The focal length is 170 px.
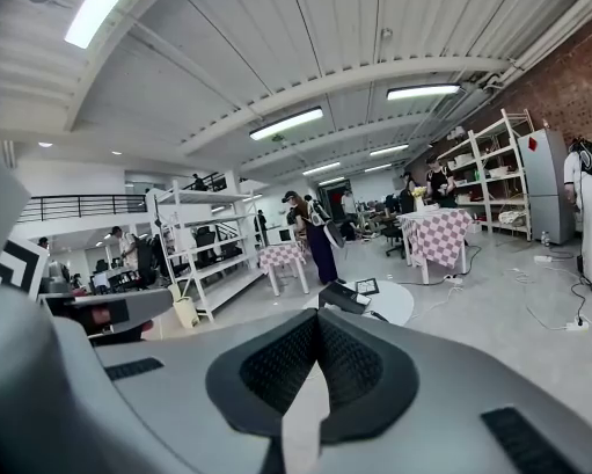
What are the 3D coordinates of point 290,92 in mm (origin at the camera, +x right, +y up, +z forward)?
(-132, 1963, 1958)

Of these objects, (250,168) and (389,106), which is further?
(250,168)

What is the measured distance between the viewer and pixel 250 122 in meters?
2.674

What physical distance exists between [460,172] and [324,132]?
135.66 inches

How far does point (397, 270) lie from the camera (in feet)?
7.460

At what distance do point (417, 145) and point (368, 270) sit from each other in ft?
14.960

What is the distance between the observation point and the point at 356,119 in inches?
125.01

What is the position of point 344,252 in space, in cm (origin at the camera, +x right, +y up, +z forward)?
(119.6, -38.2, 420.7)

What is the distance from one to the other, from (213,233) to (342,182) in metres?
3.866

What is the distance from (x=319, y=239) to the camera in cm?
242.0

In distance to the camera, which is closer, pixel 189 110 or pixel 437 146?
pixel 189 110

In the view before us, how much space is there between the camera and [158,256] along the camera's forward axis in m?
3.253

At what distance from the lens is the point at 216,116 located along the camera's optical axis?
7.460 feet

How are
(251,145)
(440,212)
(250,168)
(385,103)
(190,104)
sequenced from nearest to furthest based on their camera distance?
(440,212) → (190,104) → (385,103) → (251,145) → (250,168)

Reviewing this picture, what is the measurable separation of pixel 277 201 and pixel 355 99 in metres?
3.922

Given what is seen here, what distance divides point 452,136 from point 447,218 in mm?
2904

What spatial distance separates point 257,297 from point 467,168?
16.558 ft

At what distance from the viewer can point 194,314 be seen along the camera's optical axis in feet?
7.441

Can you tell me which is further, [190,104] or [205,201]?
[205,201]

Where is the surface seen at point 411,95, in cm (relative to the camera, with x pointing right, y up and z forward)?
(164.4, 207.7, 175.8)

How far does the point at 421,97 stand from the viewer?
7.600 feet

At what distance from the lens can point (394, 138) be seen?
13.858 ft

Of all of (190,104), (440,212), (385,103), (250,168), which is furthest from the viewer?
(250,168)
